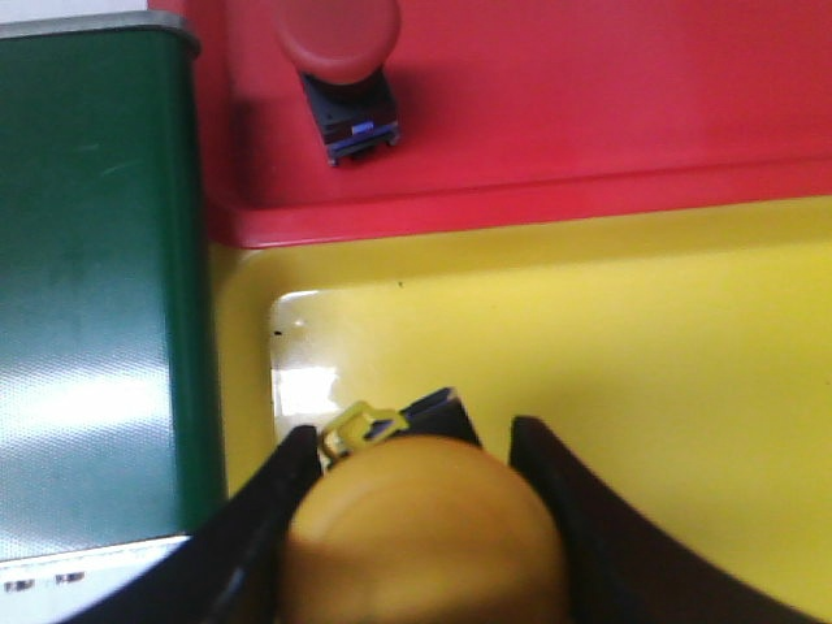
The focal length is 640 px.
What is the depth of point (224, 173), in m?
0.240
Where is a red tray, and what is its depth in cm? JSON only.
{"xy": [564, 109], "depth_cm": 27.0}
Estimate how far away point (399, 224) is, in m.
0.226
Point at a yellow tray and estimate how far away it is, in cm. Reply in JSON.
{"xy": [666, 337], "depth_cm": 25.8}
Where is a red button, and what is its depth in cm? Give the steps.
Position in the image: (336, 39)
Edges: (281, 42), (395, 42)
Apparent size = 395 - 281 = 114 px
Actual size: about 3.3 cm
Distance = focal length * actual size / apparent size = 640 * 3.3 / 114 = 18.5 cm
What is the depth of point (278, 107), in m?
0.258
